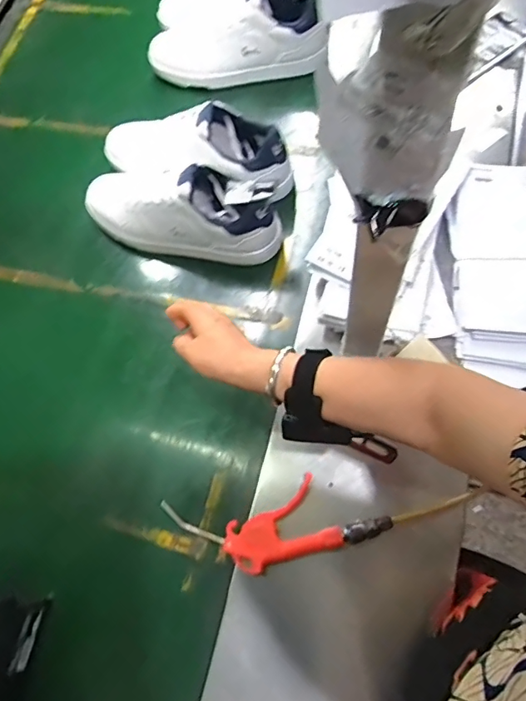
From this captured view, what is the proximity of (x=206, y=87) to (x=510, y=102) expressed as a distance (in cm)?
48.8

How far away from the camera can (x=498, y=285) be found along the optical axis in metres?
0.711

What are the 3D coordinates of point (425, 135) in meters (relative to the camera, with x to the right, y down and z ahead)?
(0.080, -0.106, 0.244)

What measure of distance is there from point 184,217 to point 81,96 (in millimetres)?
421

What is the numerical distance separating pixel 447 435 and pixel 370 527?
22.3 centimetres

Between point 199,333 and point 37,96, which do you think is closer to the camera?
point 199,333

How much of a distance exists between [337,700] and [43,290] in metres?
0.655

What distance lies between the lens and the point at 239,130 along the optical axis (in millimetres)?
747

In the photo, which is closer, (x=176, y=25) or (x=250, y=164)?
(x=250, y=164)

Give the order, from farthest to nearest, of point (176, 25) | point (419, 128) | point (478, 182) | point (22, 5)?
point (22, 5), point (176, 25), point (478, 182), point (419, 128)

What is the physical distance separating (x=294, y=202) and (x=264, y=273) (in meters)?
0.142

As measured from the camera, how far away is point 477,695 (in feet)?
0.880

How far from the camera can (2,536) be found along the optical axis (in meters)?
0.623

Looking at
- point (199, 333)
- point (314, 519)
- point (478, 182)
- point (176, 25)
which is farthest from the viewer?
point (176, 25)

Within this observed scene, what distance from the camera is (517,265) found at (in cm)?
65.9

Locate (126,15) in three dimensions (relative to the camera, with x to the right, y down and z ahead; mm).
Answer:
(-260, -635, 936)

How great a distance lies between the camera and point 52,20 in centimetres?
95.6

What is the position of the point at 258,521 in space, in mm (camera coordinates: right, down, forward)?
(-5, 194, 561)

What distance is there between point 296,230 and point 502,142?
1.037ft

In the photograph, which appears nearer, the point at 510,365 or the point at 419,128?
the point at 419,128

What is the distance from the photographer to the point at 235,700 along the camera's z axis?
51.0cm

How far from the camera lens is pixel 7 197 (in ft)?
2.819

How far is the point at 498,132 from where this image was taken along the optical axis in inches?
28.43
